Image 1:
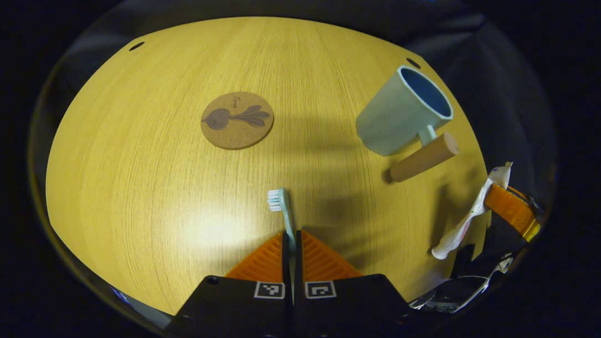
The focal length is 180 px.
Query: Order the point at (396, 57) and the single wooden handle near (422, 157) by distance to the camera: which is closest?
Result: single wooden handle near (422, 157)
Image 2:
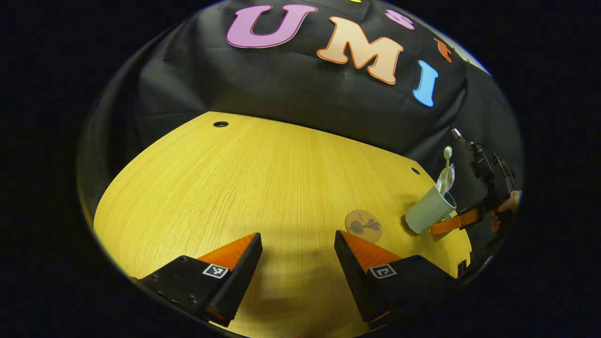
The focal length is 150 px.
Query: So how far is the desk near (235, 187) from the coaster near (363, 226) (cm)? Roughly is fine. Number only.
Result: 25
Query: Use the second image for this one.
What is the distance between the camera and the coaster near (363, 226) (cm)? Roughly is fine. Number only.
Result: 25
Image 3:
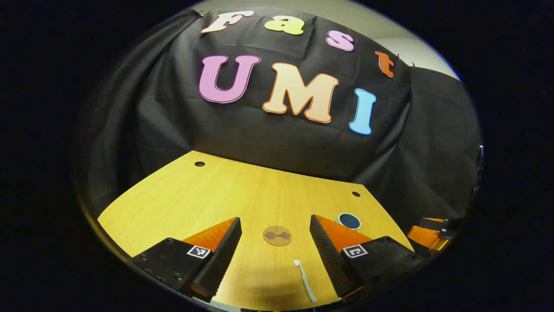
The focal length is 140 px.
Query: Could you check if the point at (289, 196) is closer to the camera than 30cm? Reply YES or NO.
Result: NO
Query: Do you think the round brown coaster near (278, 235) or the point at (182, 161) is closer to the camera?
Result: round brown coaster near (278, 235)
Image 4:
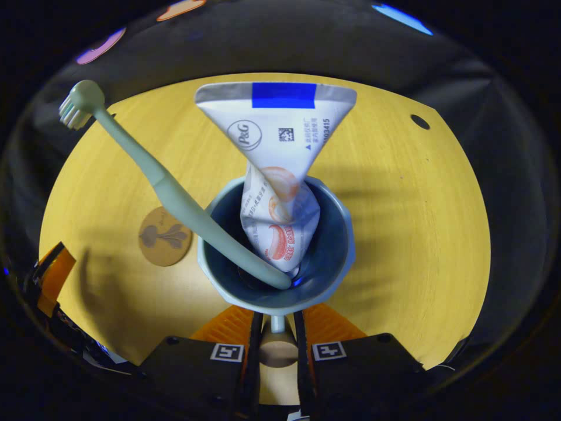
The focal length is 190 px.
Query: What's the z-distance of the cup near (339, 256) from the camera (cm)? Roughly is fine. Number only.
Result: 8
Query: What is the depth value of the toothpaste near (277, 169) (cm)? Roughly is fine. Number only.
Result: 7
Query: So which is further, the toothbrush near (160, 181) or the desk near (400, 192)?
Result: desk
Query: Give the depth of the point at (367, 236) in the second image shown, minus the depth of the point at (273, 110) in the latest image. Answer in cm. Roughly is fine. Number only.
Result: 17
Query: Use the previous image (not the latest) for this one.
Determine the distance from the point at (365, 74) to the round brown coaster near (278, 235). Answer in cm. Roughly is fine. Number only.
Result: 97
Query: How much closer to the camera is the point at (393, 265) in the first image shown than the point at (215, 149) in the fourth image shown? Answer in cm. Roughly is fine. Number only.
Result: 6
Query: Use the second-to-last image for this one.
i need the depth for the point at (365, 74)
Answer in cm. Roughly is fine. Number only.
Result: 54
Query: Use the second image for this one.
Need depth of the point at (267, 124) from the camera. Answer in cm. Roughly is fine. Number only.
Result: 52
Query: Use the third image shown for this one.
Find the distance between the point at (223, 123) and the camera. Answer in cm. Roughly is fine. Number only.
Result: 62
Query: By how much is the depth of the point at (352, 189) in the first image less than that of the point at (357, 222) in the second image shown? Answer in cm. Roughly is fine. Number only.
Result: 6
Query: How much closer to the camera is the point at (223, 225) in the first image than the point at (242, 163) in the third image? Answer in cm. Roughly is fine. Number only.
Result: 56
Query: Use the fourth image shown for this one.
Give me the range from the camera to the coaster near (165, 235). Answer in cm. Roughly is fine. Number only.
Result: 18
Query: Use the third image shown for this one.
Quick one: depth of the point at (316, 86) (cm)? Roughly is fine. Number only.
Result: 58
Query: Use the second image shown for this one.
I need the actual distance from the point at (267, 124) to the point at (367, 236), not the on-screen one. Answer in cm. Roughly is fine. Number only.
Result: 50
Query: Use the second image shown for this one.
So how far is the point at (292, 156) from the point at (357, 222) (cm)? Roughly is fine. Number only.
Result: 24
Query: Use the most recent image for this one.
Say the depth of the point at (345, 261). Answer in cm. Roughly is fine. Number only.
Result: 8
